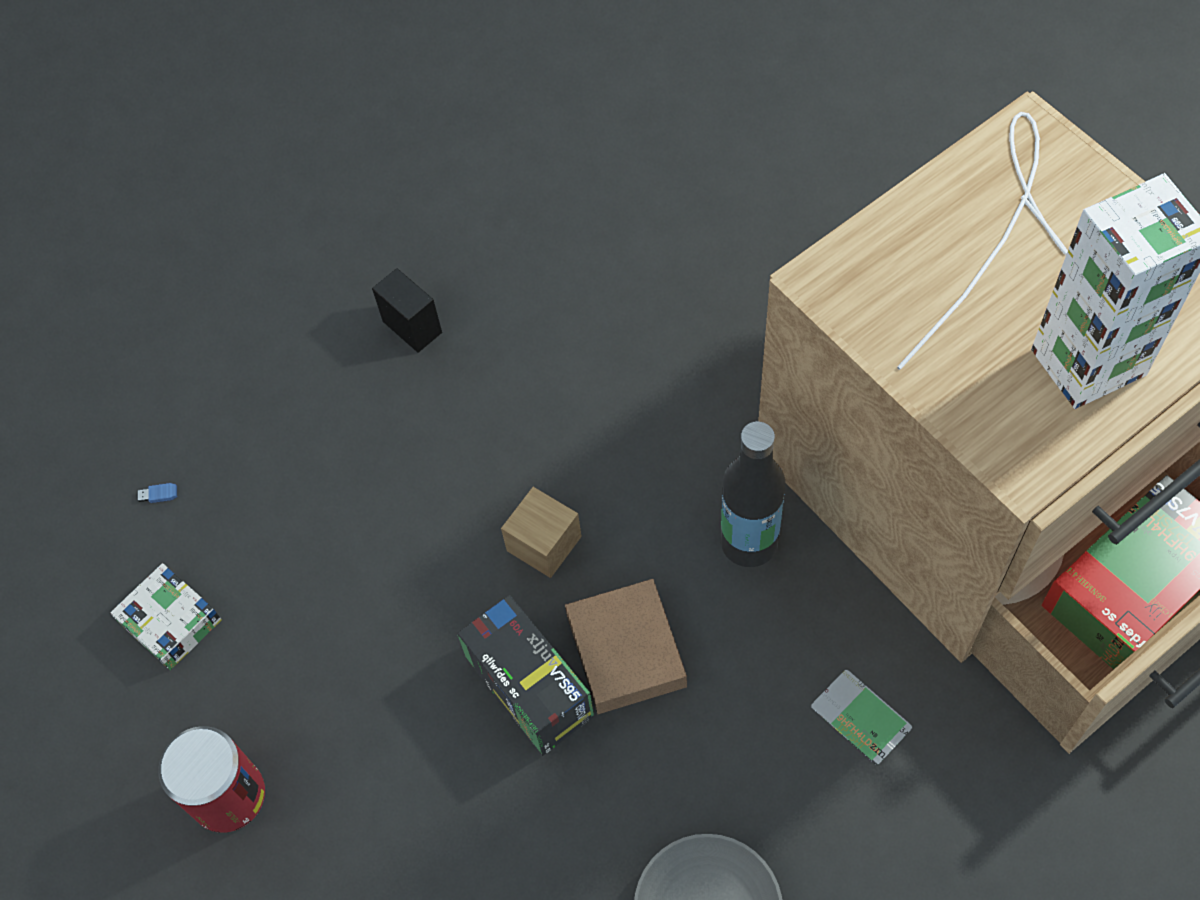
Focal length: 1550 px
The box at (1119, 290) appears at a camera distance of 3.8 feet.
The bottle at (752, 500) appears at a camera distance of 4.8 feet.
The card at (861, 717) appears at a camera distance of 5.0 feet.
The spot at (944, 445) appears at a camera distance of 4.2 feet.
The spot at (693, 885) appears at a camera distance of 4.7 feet.
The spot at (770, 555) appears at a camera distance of 5.2 feet.
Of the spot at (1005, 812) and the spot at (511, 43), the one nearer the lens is the spot at (1005, 812).
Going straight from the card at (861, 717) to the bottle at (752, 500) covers 0.8 feet.
